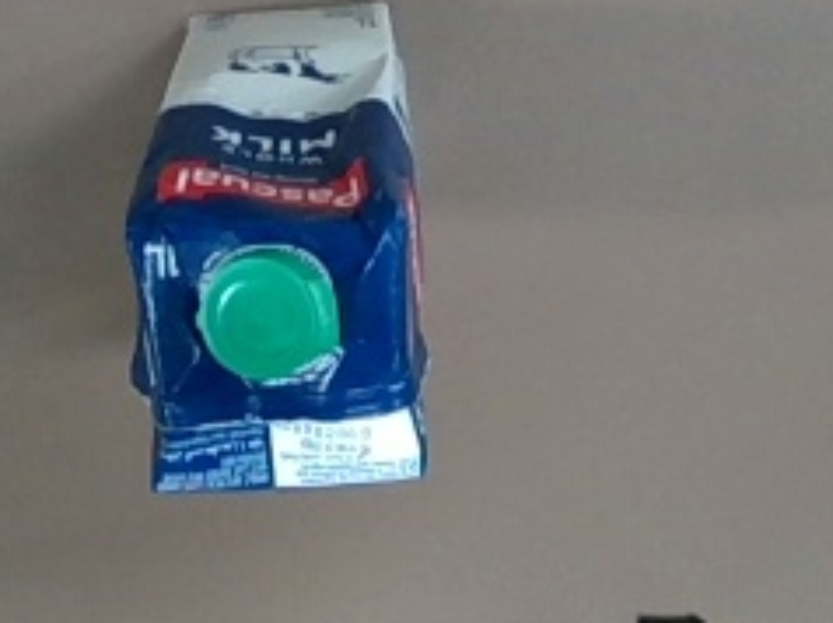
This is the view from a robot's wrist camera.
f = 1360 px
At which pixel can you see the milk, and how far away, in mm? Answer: (278, 302), 319 mm
